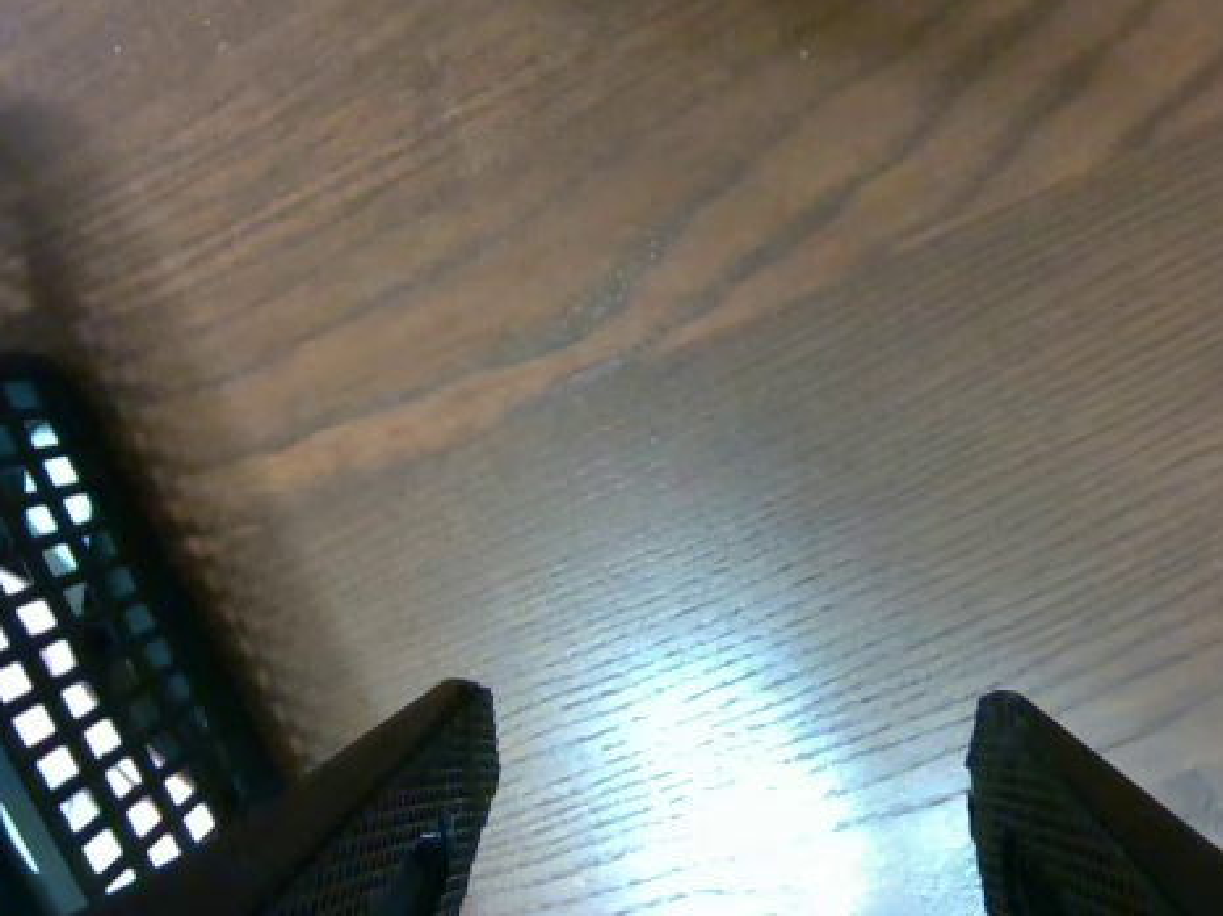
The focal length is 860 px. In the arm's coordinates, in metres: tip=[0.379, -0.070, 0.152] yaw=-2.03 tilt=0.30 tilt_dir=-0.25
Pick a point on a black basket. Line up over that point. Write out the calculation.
Black basket: pixel (80, 717)
Where the gripper would land: (766, 484)
Gap right in the image ≈ -0.179 m
Gap up in the image ≈ -0.055 m
Image right, in the arm's axes = (cos(yaw), sin(yaw)) = (cos(-2.03), sin(-2.03)) = (-0.443, -0.896)
Image up, in the arm's axes = (-sin(yaw), cos(yaw)) = (0.896, -0.443)
Move = gap right × image right + gap up × image up = -0.179 × (-0.443, -0.896) + (-0.055) × (0.896, -0.443) = (0.030, 0.185) m
Target = tip + move = (0.379, -0.070) + (0.030, 0.185) = (0.409, 0.115) m
Length of the move = √(0.030² + 0.185²) = 0.187 m
Already lined up (within 0.02 m)? 0.187 ≥ 0.02, so no
